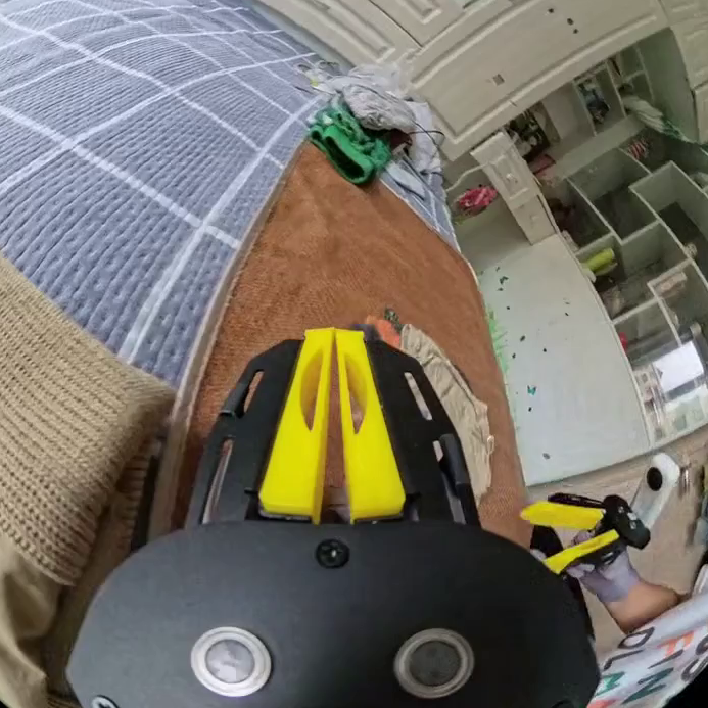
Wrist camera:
Quick one: the spot at pixel (119, 210) or the spot at pixel (451, 113), which is farther out from the camera?
spot at pixel (451, 113)
For this image, determine the depth of the spot at pixel (326, 187). (in metres) Roughly is fine. Leave out the unit.
0.81
Tell me how much more distant the spot at pixel (197, 173) is than the spot at pixel (153, 382). (in metres) Roughly is fine. Leave out the unit.
0.24
